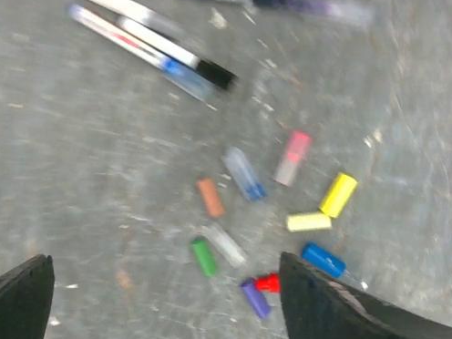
Quick one: is the stubby coloured plastic pen caps near (306, 222) leftward of the tool tip? Return a boolean.
false

How far is the stubby coloured plastic pen caps near (306, 222) beyond where the jaws currently end, along the gripper axis?
9.9 centimeters

